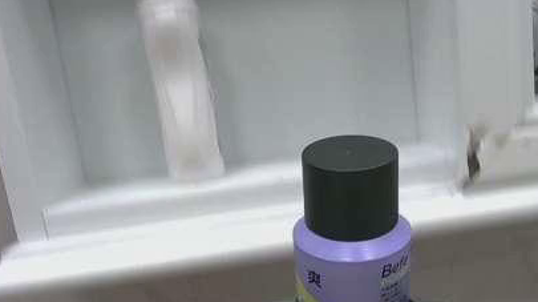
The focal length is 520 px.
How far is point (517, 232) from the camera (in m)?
0.474
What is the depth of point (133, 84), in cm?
40.1
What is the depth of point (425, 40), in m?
0.389
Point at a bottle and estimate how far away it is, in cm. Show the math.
Pixel: (168, 8)
Opposite edges: (152, 69), (202, 59)
Size in the image = √((202 - 152)² + (69 - 59)²) = 51 px
Actual size ≈ 3.3 cm
Distance = focal length · actual size / size in the image = 520 · 3.3 / 51 = 33.6 cm
